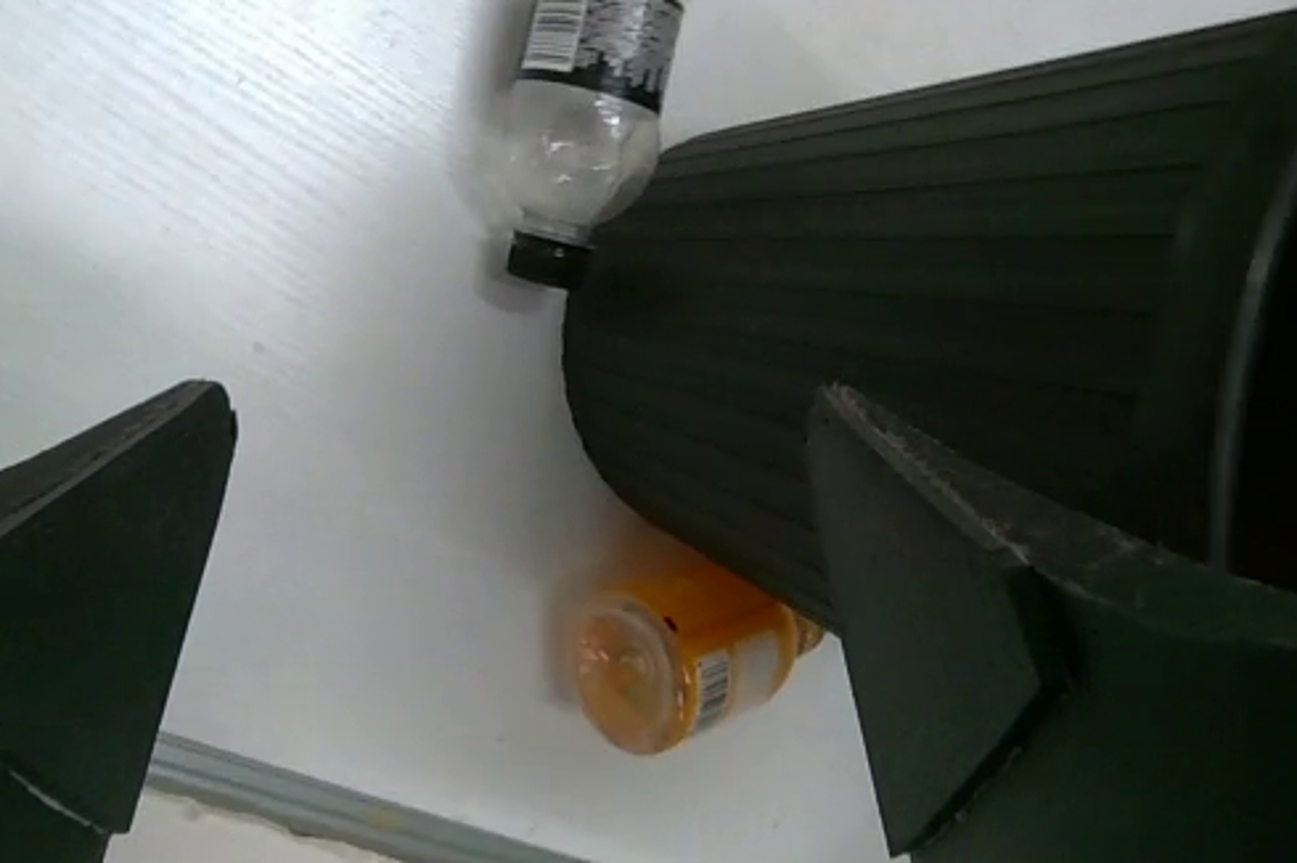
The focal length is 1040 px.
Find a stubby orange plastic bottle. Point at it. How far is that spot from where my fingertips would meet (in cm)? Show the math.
Where the fingertips would meet: pixel (511, 407), depth: about 14.9 cm
Stubby orange plastic bottle: pixel (684, 649), depth: about 38.0 cm
Forward = object depth - fingertip depth = 38.0 - 14.9 = 23.1 cm
Right of the fingertips: about 5.5 cm
Down from the fingertips: about 11.5 cm
Straight-line distance = sqrt(forward^2 + right^2 + down^2) = sqrt(23.1^2 + 5.5^2 + 11.5^2) = 26.4 cm
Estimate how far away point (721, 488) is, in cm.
33.5
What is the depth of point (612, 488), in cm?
43.9
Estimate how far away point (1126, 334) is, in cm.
20.0
